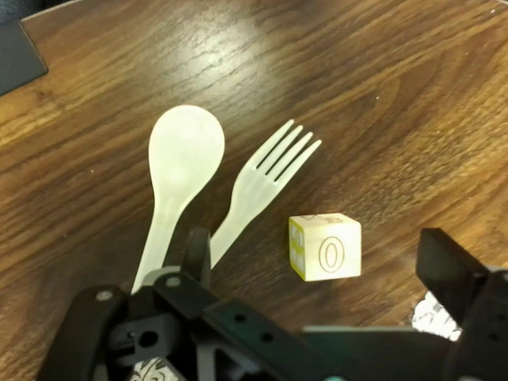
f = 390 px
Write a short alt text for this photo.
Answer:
Pale utensils and a small lettered cube lie on a wood-grain surface in front of a black gripper.
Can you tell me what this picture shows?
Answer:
It shows a gripper's view of a brown wood-grain surface with a pale spoon, a matching fork and a small cube on it.
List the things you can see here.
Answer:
Spoon, fork, small block, wood-grain surface, black gripper
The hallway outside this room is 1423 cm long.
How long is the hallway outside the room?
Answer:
1423 cm
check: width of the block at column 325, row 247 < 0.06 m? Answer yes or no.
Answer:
yes
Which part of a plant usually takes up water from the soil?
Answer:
The roots
